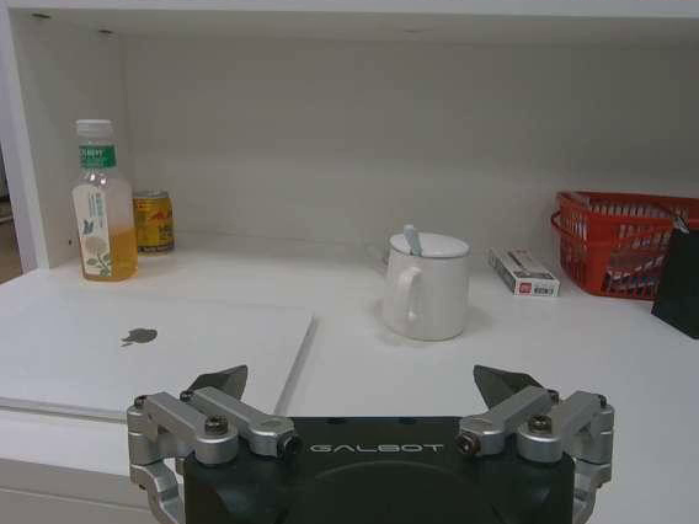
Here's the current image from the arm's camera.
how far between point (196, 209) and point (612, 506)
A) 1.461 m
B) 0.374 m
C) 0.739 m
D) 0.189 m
C) 0.739 m

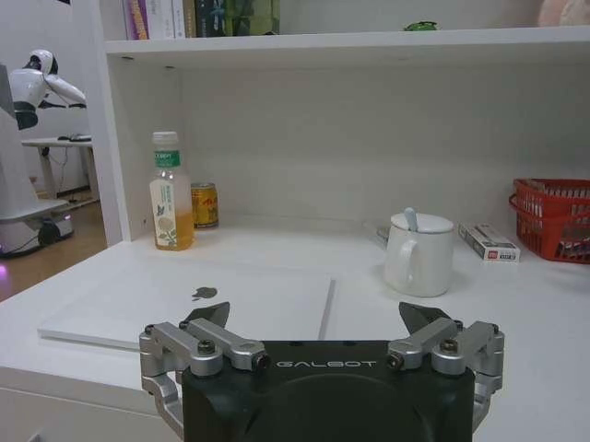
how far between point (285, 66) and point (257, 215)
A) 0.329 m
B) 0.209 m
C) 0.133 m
A) 0.329 m

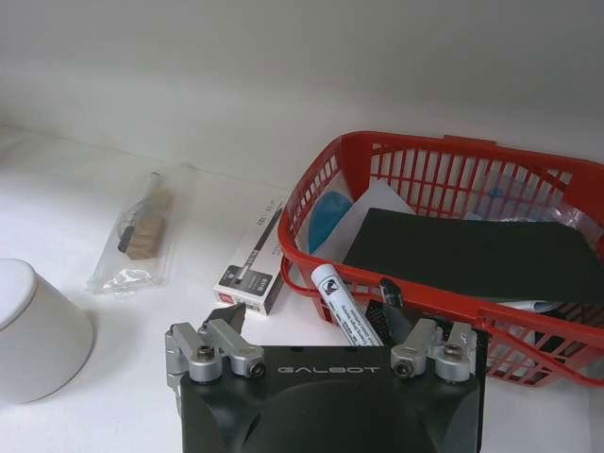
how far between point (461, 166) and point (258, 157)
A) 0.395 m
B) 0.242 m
B) 0.242 m

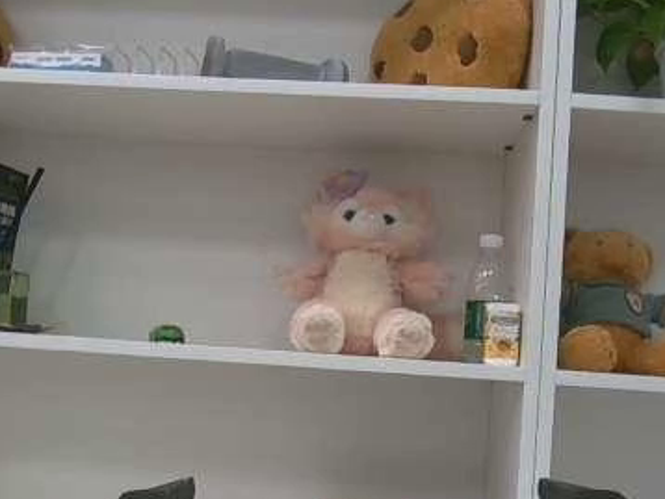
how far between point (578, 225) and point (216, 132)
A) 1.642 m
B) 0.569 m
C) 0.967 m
B) 0.569 m

